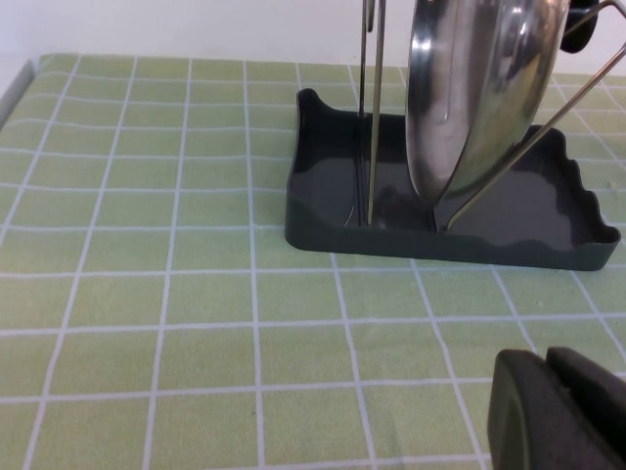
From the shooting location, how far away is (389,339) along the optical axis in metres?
0.321

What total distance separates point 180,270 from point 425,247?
0.151 meters

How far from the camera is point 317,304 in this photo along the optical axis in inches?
13.29

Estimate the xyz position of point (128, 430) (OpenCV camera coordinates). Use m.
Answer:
(-0.082, 0.085, 0.270)

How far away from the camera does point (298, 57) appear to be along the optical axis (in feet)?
1.918

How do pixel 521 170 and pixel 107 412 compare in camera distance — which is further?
pixel 521 170

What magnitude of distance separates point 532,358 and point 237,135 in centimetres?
40.1

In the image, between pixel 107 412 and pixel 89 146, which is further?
pixel 89 146

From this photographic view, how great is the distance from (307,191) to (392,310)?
0.126 metres

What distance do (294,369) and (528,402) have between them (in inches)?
8.64

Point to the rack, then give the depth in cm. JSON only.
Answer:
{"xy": [528, 230], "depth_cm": 40.5}

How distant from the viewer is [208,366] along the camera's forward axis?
30.0 cm

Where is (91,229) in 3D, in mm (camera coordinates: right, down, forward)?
(-138, -9, 377)

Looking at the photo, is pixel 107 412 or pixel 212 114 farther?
pixel 212 114

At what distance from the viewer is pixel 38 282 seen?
13.32 inches

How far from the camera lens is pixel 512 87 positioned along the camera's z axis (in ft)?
0.867

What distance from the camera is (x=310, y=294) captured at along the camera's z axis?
1.127 feet

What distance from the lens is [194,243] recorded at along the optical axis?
14.64 inches
